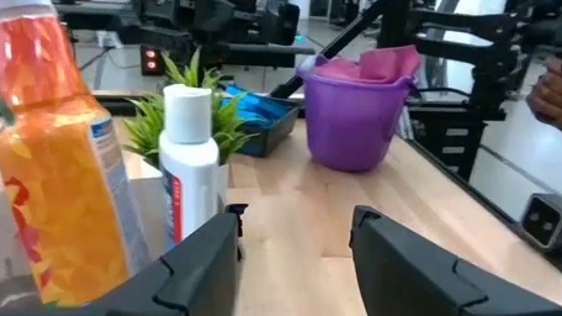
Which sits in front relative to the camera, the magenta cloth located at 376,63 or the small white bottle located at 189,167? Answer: The small white bottle.
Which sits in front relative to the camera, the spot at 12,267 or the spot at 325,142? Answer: The spot at 12,267.
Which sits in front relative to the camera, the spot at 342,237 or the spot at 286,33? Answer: The spot at 342,237.
